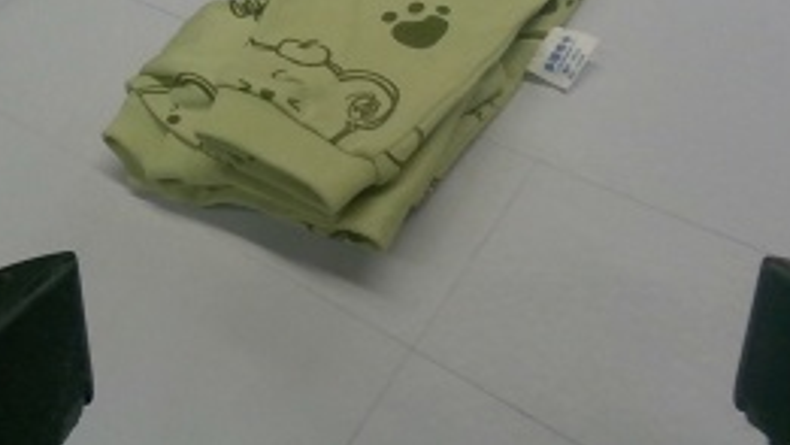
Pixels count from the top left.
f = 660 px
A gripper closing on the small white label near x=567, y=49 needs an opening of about 2.0 cm.
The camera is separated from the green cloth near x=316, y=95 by 24.3 cm.
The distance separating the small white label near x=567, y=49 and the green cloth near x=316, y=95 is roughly 11.0 cm.
